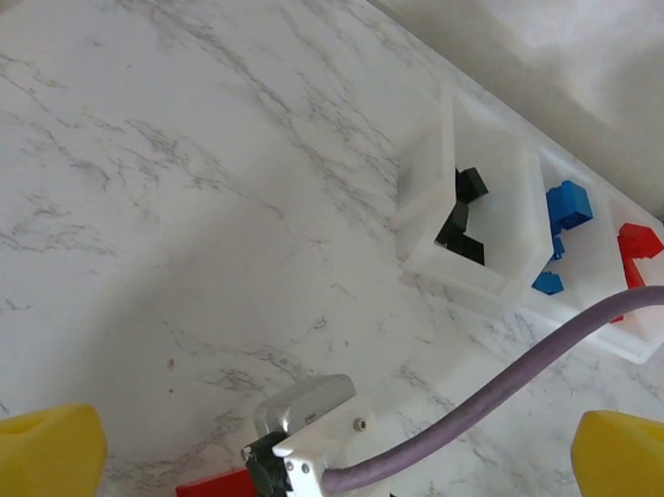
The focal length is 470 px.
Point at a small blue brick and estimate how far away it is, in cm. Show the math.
Position in the image: (569, 209)
Endpoints: (557, 186), (575, 226)
Span in the image = √((575 - 557)² + (226 - 186)²) = 44 px
Actual span ≈ 4.9 cm
Distance = focal length · actual span / span in the image = 470 · 4.9 / 44 = 52.3 cm
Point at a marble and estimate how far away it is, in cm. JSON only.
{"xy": [174, 167], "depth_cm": 34.0}
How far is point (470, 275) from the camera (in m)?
0.413
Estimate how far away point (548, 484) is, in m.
0.432
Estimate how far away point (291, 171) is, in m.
0.399
